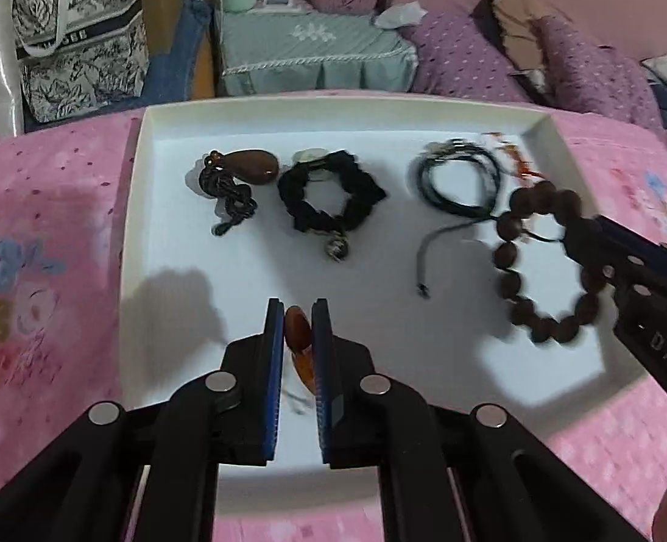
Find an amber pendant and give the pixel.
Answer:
(298,349)

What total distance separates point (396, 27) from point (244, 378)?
98.9 centimetres

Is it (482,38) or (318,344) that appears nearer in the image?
(318,344)

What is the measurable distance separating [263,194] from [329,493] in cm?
18.2

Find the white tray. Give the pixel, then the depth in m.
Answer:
(133, 221), 0.183 m

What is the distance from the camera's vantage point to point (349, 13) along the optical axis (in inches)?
32.57

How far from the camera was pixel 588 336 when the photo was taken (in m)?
0.239

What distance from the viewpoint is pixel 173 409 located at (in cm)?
6.7

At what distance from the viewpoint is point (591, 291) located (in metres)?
0.161

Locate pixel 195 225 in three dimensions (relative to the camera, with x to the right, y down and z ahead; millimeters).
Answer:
(-84, -27, 218)

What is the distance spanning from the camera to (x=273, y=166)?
232 millimetres

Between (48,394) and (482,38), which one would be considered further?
(482,38)

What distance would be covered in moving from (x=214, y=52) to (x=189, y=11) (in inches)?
7.89

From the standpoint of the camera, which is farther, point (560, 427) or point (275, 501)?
point (560, 427)

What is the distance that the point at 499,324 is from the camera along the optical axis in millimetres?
230

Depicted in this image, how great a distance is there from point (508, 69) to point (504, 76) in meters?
0.041

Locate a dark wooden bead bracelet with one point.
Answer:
[541, 275]

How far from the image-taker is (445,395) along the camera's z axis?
0.208m

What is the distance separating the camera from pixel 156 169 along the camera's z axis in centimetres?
22.6

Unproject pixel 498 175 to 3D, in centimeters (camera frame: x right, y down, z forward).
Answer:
(13.0, -6.9, 26.6)
